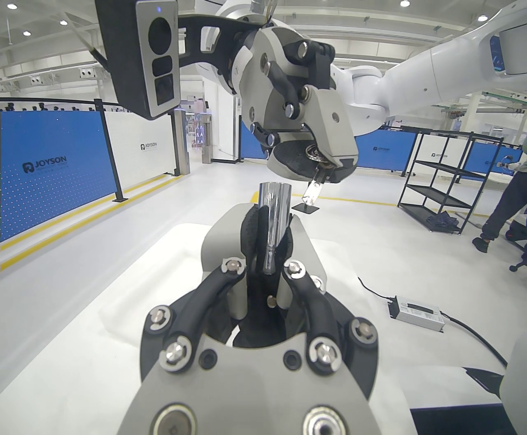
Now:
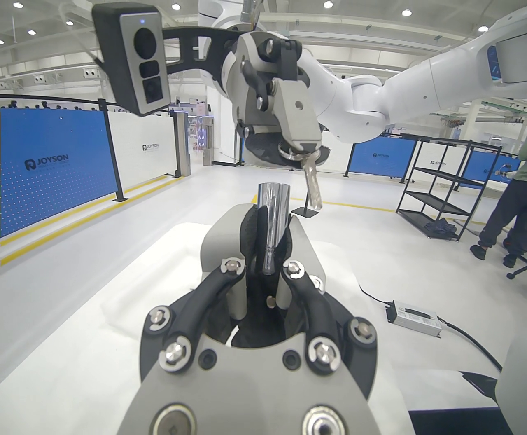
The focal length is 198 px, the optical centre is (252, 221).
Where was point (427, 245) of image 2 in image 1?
[430, 239]
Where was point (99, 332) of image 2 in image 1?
[98, 339]
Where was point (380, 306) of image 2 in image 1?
[382, 301]
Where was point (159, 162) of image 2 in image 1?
[158, 161]
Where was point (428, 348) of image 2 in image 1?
[431, 343]
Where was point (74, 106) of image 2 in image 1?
[71, 106]
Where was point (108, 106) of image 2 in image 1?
[105, 106]
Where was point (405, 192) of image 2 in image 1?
[406, 185]
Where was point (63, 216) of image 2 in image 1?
[63, 218]
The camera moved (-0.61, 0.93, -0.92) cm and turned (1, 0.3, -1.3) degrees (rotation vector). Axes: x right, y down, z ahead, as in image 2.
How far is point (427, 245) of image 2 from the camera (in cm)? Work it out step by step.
Match in image 1: (430, 239)
Lens distortion: too large to triangulate
Depth ~ 201.9 cm
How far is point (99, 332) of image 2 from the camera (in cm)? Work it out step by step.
Match in image 1: (98, 339)
Lens distortion: too large to triangulate
Depth ~ 33.6 cm
